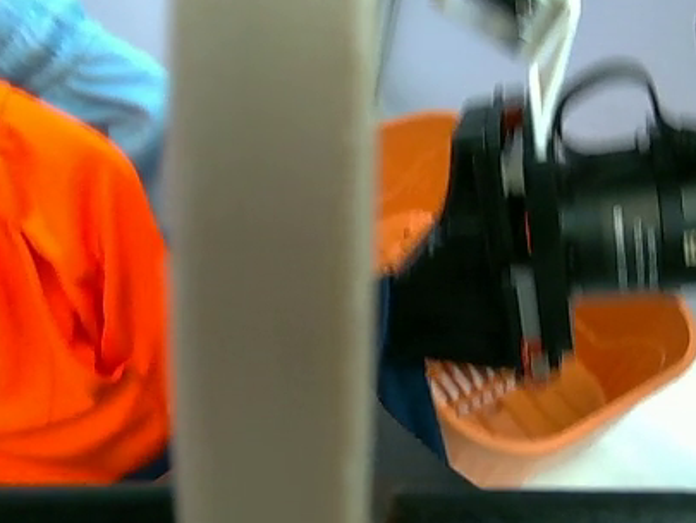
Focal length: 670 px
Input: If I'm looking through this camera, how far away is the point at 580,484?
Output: 65.3 cm
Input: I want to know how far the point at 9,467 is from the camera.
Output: 49.9 cm
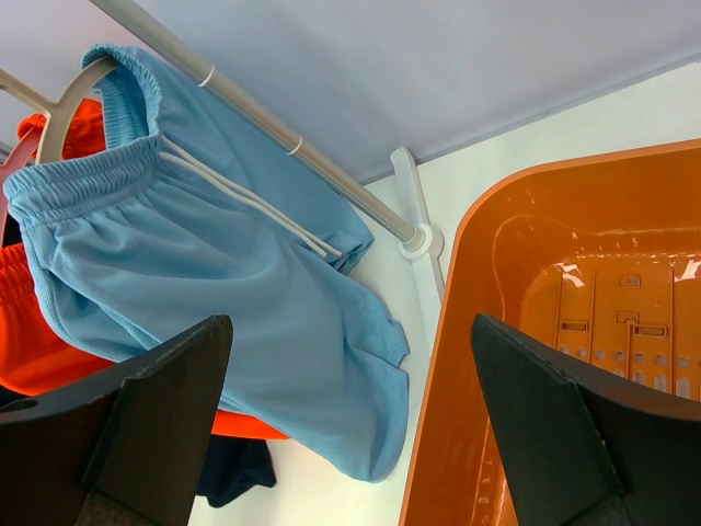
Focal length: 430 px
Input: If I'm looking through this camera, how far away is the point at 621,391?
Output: 8.0 cm
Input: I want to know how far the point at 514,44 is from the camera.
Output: 50.9 cm
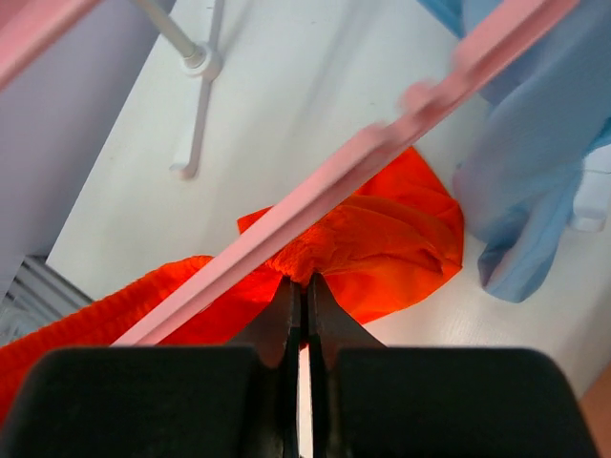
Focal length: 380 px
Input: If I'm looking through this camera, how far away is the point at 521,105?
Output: 15.6 cm
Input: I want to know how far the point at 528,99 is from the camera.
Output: 15.0 cm
